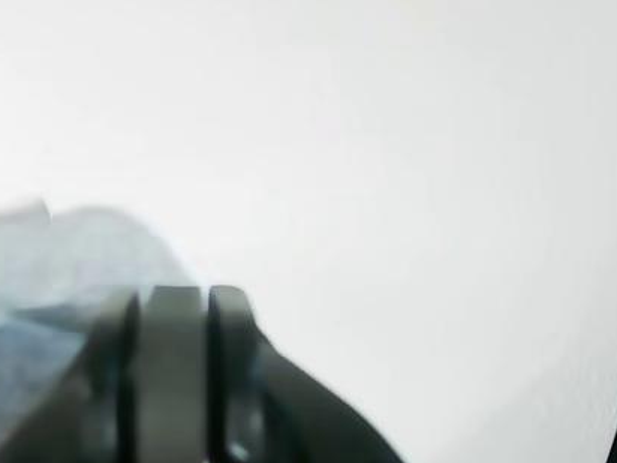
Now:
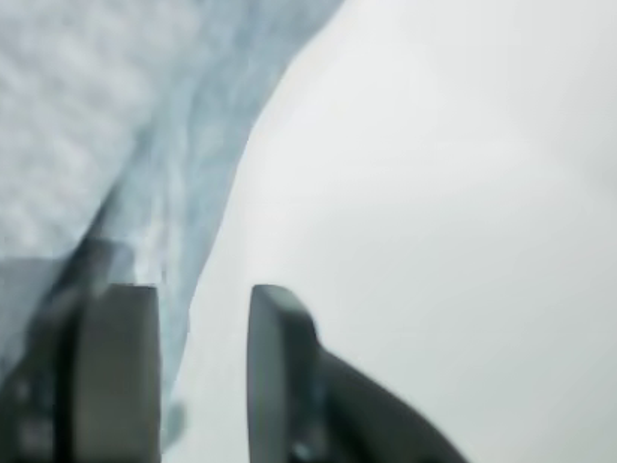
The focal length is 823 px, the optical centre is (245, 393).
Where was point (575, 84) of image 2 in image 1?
out of view
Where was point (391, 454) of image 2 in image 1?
on the gripper
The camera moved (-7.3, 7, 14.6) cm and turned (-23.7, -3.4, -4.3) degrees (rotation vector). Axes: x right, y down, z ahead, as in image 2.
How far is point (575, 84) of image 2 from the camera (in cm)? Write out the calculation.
In image 1: out of view, so can't triangulate
Depth by eye ≈ 19.7 cm
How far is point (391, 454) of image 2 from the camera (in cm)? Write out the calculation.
In image 1: it moves with the camera, so can't triangulate
Depth by eye ≈ 8.2 cm
